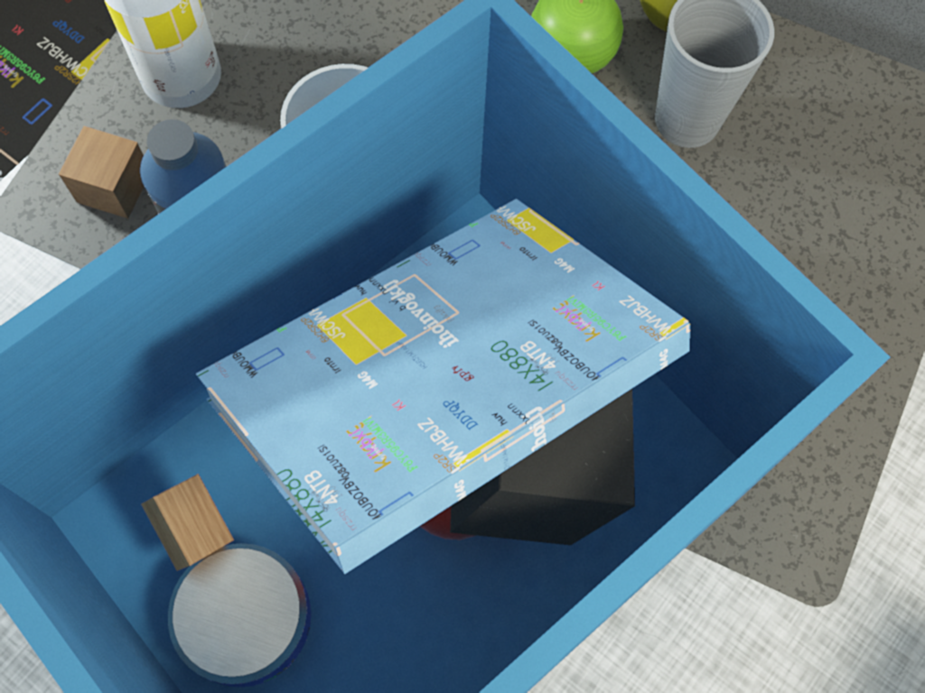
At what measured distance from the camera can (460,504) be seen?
65.2 centimetres

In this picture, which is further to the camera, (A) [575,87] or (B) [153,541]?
(B) [153,541]

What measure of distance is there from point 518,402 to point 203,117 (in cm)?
42.9

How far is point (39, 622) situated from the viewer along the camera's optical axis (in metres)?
0.511

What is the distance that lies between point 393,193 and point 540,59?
0.150 meters

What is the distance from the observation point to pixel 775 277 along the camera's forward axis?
1.896 feet

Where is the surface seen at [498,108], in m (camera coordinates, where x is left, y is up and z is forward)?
(-0.023, 0.151, 0.715)

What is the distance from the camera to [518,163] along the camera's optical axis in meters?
0.746

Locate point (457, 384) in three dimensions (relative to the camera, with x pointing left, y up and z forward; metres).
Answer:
(0.002, -0.019, 0.569)

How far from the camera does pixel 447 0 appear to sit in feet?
2.963

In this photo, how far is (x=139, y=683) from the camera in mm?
599

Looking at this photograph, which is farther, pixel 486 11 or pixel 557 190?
pixel 557 190

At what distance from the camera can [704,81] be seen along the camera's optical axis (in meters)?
0.764

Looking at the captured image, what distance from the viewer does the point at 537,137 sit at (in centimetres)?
69.5

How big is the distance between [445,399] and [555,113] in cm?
19.6

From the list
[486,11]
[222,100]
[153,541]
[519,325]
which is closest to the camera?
[519,325]

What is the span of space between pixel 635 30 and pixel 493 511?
1.494 feet
